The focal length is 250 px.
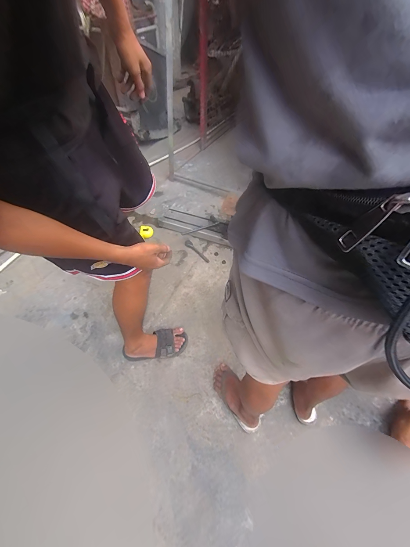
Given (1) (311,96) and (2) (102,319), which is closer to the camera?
(1) (311,96)

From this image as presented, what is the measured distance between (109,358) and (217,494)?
60.7 centimetres

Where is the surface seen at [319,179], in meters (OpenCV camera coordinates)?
(0.065, -0.053, 0.143)

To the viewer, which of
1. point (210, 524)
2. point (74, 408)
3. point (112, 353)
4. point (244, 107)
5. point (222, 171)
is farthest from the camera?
point (244, 107)

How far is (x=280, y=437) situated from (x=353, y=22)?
1049mm

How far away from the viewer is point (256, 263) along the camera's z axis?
0.768 ft

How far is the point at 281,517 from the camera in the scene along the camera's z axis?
0.743 metres

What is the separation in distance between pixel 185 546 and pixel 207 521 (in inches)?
3.09

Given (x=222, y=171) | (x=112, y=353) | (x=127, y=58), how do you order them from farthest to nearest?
(x=222, y=171)
(x=112, y=353)
(x=127, y=58)

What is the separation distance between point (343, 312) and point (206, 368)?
0.903m

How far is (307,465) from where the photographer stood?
0.824 m

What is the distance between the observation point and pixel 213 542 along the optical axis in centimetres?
71.2

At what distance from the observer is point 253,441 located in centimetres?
87.7

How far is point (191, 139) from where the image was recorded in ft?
7.919

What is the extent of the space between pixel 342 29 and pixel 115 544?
41.73 inches

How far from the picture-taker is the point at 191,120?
7.708ft

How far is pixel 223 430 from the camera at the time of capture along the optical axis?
0.895m

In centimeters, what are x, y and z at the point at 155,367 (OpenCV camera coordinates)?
(-20.2, 38.4, 103.6)

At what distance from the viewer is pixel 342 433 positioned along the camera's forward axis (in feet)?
2.923

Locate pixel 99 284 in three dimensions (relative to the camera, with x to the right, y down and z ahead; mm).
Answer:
(-526, 54, 1266)

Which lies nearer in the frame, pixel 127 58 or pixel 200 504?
pixel 127 58

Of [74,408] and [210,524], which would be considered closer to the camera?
[210,524]

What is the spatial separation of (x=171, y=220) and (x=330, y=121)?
146.6 centimetres
